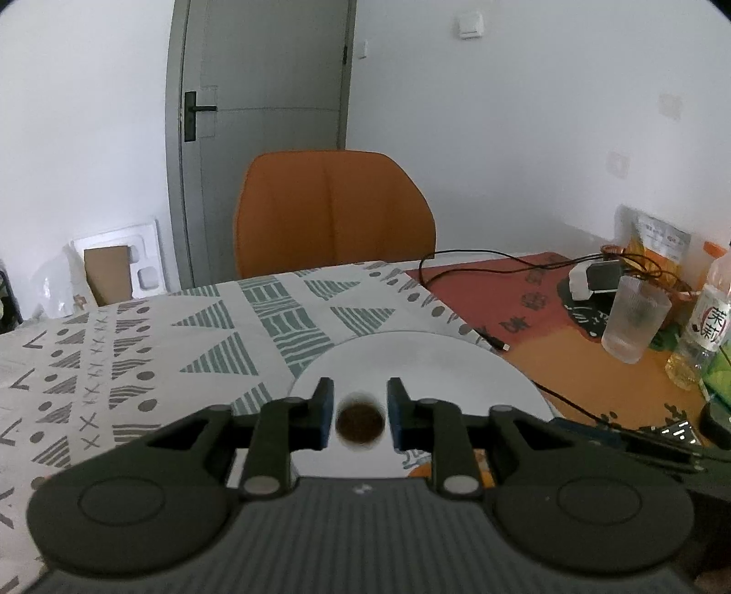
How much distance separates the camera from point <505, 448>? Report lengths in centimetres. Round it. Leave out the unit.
8

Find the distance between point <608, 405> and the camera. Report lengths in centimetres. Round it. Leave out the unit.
30

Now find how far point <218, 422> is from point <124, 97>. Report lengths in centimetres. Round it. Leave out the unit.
163

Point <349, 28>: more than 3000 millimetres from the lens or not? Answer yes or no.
no

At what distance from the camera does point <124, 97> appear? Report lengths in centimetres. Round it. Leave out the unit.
98

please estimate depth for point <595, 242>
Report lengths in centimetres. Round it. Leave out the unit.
65

